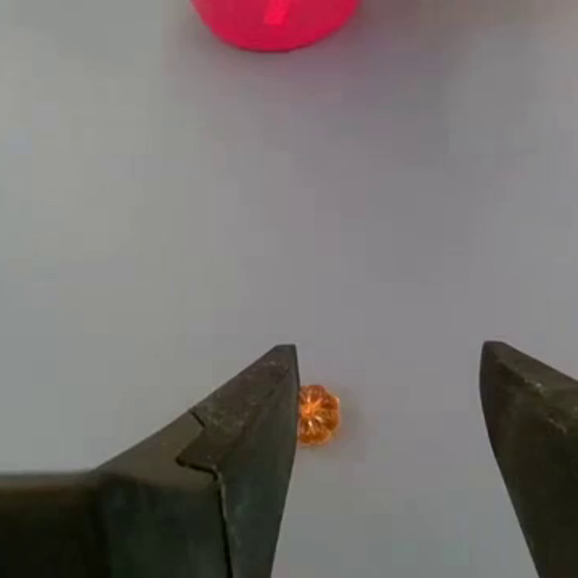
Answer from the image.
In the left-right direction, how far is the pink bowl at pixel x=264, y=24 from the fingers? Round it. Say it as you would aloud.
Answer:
Left by five centimetres.
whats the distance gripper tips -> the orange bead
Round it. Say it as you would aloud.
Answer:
Ten centimetres.
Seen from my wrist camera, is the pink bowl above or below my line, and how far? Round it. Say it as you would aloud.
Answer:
Up by nine centimetres.
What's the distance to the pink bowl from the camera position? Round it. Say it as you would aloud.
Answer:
Twenty-eight centimetres.
